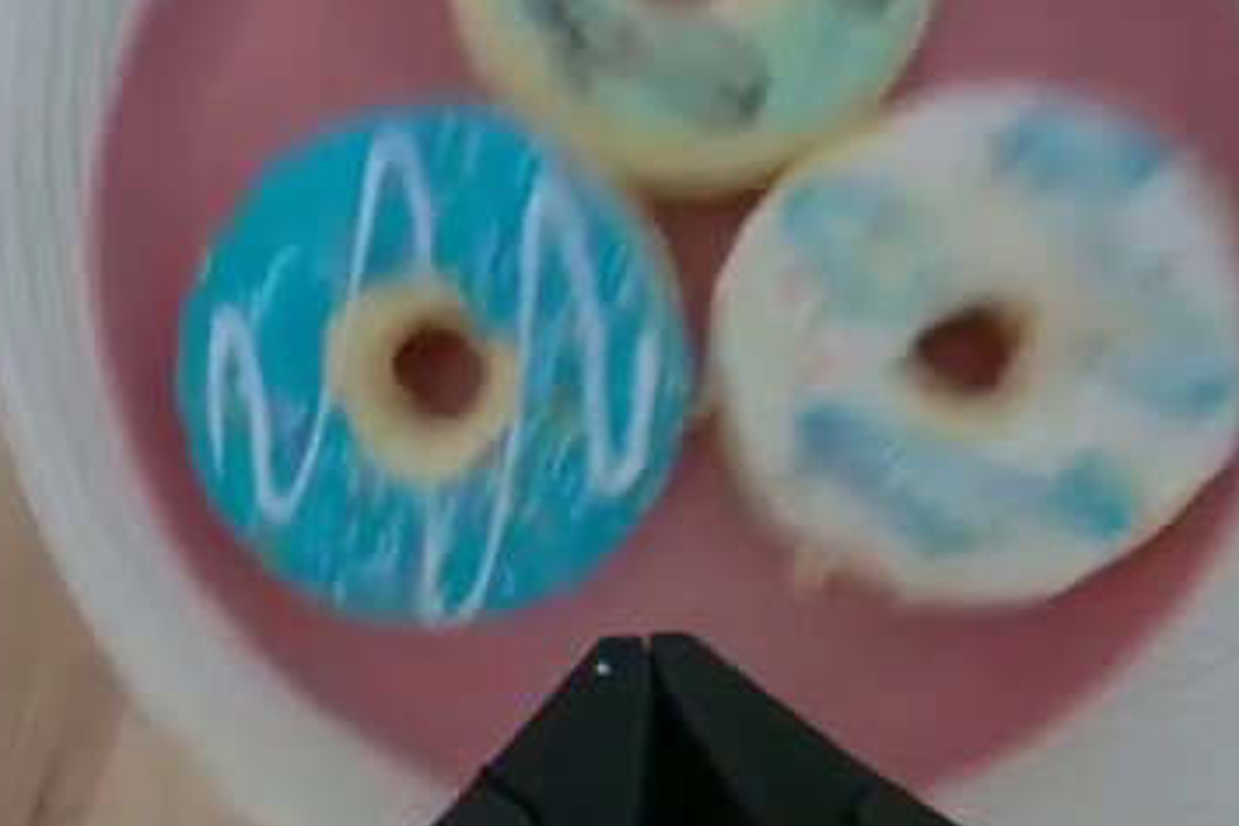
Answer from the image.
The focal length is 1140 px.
- What sign is the tiny cream donut near x=1006, y=236's horizontal offset from centre if leftward counts as positive, positive or negative?
- Negative.
- Which direction, left or right in the image, do you nudge the tiny blue donut near x=428, y=516 to move it nearer the tiny cream donut near x=1006, y=236?
- Right.
- Would someone who claims the tiny blue donut near x=428, y=516 lies left of the image centre be mistaken?
- No.
